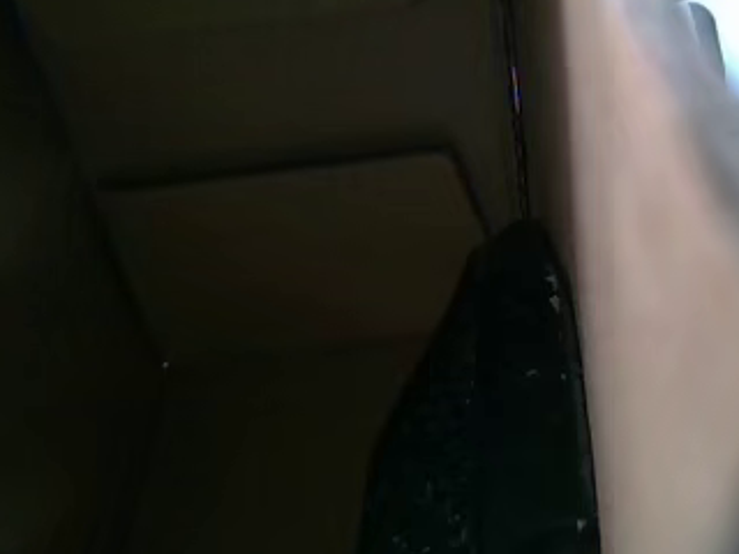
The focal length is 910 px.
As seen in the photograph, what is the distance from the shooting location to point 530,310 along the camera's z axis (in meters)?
0.075

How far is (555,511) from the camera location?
0.062m

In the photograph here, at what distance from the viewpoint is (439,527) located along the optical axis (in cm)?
6.3

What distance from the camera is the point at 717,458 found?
47 millimetres

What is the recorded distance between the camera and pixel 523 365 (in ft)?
0.231

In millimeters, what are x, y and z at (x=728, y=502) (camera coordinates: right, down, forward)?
(18, 11, 46)

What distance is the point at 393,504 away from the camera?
6.5 cm

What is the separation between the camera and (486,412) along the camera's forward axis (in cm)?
6.8

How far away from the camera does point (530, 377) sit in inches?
2.73

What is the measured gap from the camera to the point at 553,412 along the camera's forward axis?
0.067 meters
